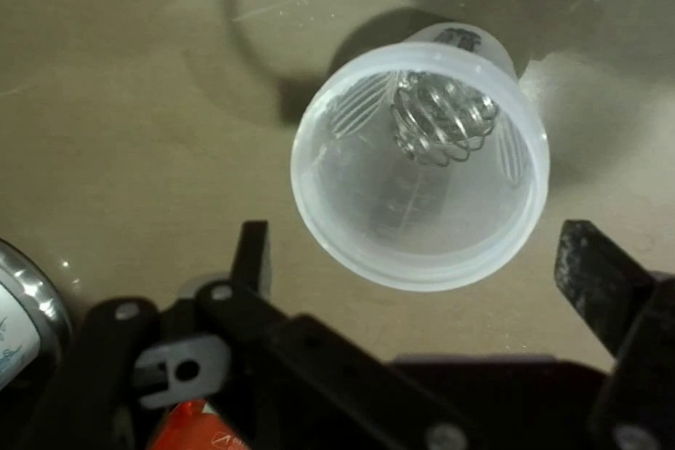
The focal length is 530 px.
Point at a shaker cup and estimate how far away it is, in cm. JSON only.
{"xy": [415, 274], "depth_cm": 20.8}
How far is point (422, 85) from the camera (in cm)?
29.5
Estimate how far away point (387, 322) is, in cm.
38.9
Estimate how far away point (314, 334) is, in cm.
9.4
